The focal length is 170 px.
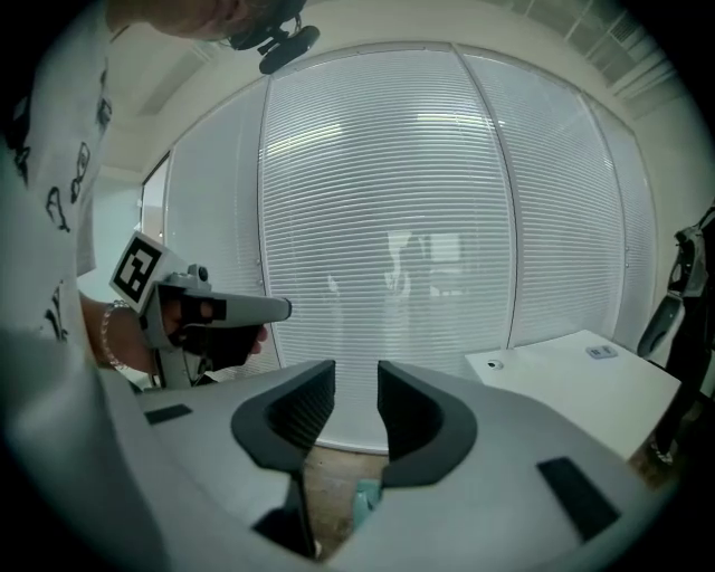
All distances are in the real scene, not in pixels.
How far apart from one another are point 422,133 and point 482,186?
30.8 cm

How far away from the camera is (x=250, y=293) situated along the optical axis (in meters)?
0.758

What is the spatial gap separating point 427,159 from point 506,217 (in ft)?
1.243

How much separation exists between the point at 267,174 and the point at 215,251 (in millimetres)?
517

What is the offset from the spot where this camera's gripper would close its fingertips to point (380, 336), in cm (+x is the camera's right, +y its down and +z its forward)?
(10.0, 17.5, 57.5)

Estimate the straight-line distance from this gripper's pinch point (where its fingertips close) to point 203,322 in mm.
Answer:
136

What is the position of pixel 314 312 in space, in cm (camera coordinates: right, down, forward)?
(-19.2, 13.1, 71.8)

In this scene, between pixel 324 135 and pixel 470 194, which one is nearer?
pixel 470 194

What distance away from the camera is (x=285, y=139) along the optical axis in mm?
608

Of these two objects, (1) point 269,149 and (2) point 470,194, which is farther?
(1) point 269,149

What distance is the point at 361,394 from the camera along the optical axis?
0.737 m

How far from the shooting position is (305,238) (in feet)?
2.200

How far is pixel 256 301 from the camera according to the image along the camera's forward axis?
0.480 feet

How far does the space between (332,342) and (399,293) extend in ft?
1.202

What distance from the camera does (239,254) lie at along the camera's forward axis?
739mm

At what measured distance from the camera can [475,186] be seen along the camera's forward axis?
51.0cm

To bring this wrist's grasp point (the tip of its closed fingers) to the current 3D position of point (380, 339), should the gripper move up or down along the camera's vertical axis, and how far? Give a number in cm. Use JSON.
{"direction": "down", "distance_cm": 18.6}

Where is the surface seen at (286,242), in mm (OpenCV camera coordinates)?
(-311, -171, 689)

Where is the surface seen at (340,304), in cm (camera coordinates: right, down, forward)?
(-7.5, 9.2, 69.1)

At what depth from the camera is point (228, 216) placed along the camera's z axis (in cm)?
72.1

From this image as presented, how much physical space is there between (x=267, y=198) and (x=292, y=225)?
19.4cm

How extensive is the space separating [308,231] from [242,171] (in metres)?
0.526

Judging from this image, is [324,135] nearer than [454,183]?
No

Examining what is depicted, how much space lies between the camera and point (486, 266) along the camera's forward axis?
55.2 centimetres

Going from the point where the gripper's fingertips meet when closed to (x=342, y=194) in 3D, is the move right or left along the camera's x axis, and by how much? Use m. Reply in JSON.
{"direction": "left", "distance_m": 0.055}
